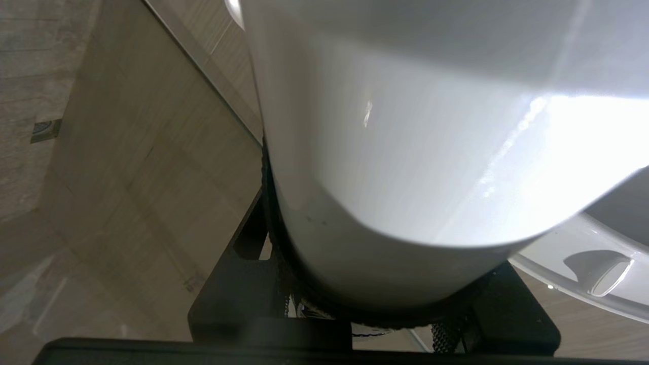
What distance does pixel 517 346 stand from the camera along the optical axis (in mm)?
71

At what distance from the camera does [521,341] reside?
71mm

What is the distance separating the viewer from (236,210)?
84.8 cm

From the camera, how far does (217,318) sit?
0.071 m
